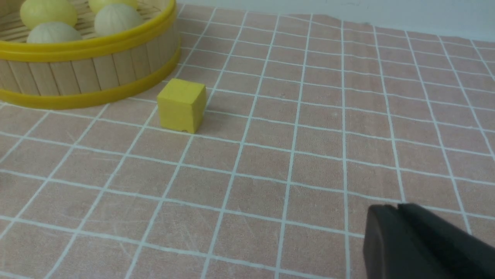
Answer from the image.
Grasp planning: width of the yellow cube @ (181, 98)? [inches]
Approximately 1.7 inches
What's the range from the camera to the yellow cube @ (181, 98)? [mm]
Approximately 315 millimetres
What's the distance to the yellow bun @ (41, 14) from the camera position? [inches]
Approximately 14.9 inches
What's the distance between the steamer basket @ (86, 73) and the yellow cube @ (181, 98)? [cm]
Approximately 9.7 centimetres
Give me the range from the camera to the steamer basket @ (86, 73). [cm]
Approximately 33.2 centimetres
